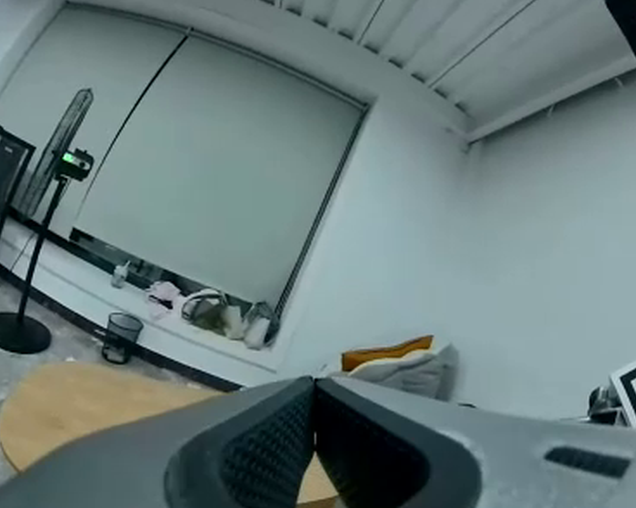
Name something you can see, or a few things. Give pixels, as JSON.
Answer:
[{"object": "table", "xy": [78, 413]}]

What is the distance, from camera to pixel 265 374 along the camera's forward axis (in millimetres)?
1696

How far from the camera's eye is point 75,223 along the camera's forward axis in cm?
152.4

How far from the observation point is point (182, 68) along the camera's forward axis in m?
1.724

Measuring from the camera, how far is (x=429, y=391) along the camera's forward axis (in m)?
1.224

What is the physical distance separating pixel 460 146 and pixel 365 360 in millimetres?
2106

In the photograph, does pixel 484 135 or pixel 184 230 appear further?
pixel 484 135

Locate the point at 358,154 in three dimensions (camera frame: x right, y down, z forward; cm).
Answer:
(31.2, -75.7, 190.4)

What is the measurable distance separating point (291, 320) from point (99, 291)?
1.342 metres

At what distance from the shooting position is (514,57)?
4.330 feet

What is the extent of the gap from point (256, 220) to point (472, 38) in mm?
2066

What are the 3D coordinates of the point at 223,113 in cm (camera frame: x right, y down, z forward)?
(-73.3, -110.9, 182.7)

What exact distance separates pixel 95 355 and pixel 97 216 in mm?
1001

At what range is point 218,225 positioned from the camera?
6.038 feet

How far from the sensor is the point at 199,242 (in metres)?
1.804

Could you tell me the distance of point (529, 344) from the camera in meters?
1.128

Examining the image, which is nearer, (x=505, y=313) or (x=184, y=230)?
(x=505, y=313)

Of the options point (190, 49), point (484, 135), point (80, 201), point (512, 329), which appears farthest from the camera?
point (484, 135)
